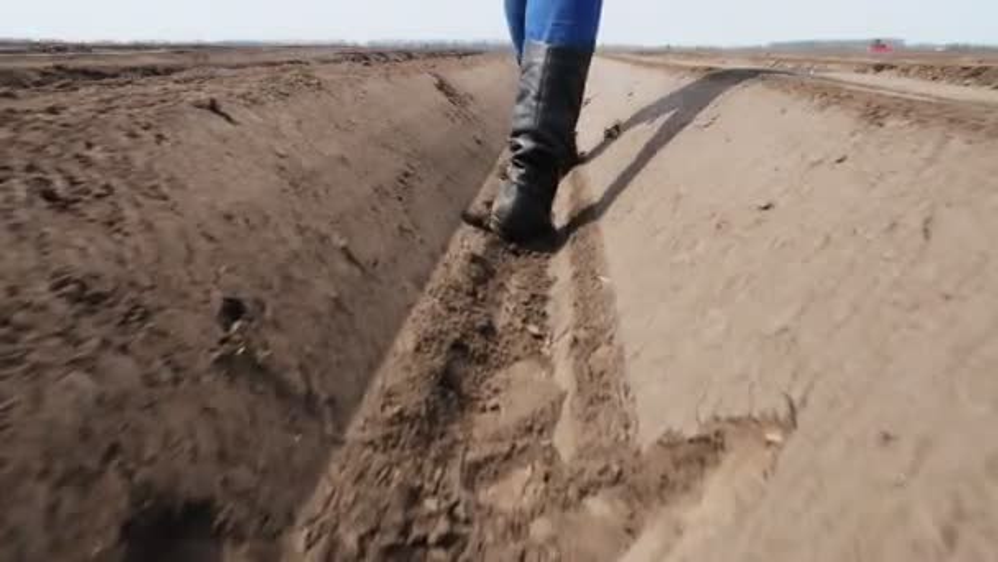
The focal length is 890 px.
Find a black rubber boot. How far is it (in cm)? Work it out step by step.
Pixel: (540, 140)
Edge pixels: (517, 242), (560, 46)
Size in pixels = sqrt((560 - 517)^2 + (242 - 46)^2) = 201 px
Physical size ≈ 38.0 cm
Depth = focal length * physical size / size in pixels = 890 * 38.0 / 201 = 168.3 cm
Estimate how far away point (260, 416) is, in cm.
101.3
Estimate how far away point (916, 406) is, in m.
0.871
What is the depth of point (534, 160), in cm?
166.6
